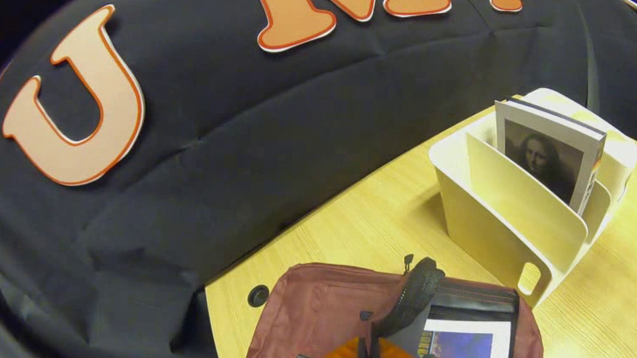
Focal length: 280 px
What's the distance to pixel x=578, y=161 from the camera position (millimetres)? 232 mm.
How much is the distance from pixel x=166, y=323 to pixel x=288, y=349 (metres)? 0.382 m.
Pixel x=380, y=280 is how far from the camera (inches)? 14.4 in.
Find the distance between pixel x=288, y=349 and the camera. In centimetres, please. 31.5 cm.
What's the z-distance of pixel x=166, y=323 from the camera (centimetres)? 49.2 cm.
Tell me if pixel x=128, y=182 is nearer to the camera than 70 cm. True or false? True.
